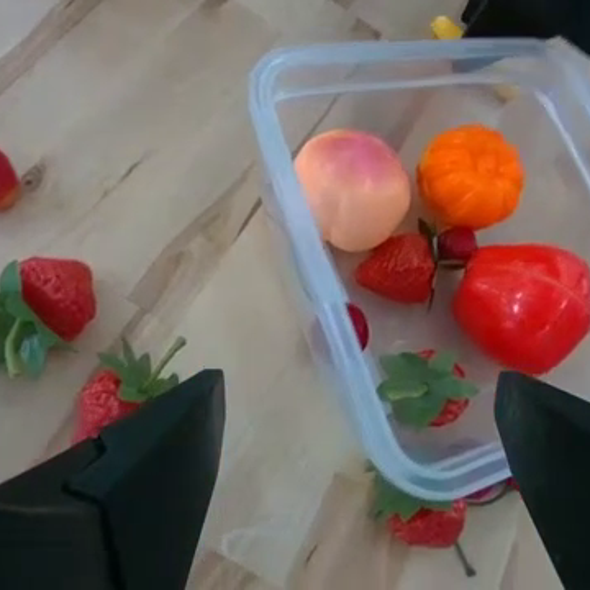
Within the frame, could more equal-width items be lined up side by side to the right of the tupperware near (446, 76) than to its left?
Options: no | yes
no

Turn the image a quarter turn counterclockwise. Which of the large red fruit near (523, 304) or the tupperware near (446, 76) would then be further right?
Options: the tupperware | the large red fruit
the large red fruit

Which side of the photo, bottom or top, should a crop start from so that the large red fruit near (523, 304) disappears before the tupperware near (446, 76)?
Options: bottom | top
bottom

